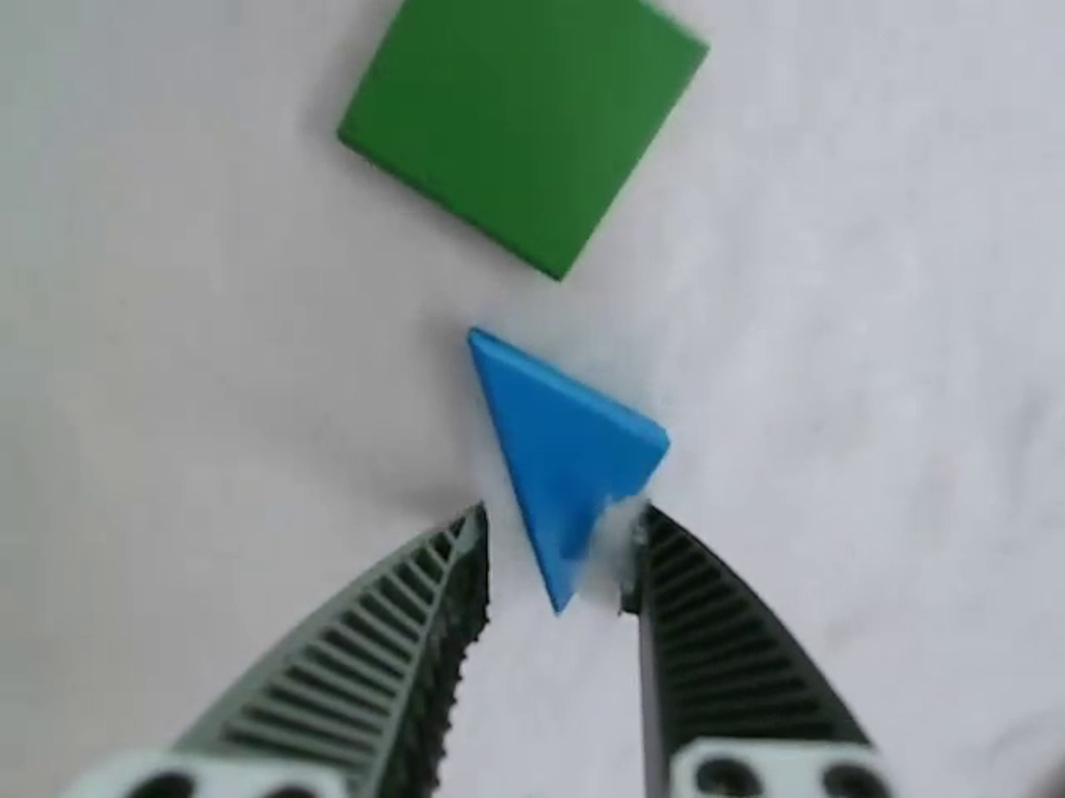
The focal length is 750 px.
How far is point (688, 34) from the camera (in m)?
0.094
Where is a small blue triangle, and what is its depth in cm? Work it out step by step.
Pixel: (566, 441)
Edges: (507, 473), (658, 425)
Span in pixels = √((658 − 507)² + (473 − 425)²) = 158 px
Actual span ≈ 2.4 cm
Depth = focal length × actual span / span in pixels = 750 × 2.4 / 158 = 11.4 cm
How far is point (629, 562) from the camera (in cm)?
12.2
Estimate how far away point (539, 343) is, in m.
0.114
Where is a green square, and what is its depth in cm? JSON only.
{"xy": [521, 130], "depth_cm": 9.7}
